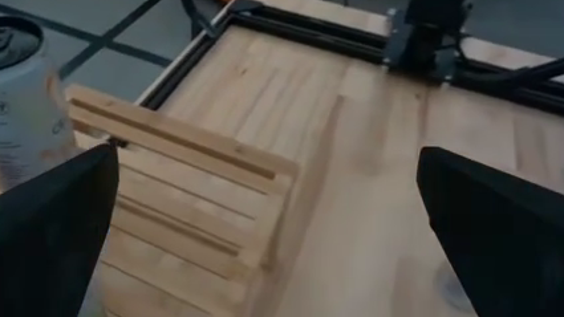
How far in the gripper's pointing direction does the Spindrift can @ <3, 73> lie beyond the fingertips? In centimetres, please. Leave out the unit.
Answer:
12.2
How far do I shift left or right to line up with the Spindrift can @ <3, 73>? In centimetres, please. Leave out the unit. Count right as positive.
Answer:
-13.7
